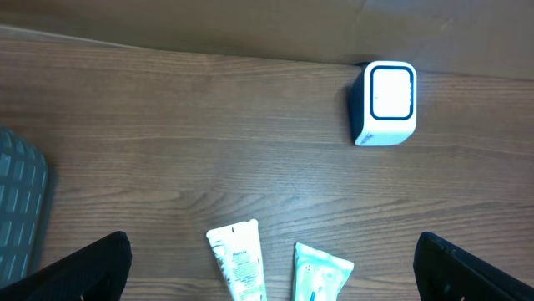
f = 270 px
Q: What do the fingertips have to move, sideways, up/down and forward/back, to reach the teal packet at pixel <323, 271>?
A: Right 80 millimeters, down 253 millimeters, forward 202 millimeters
Q: Is the tube at pixel <234, 238> within a radius of 400 millimeters around the gripper fingertips?
A: Yes
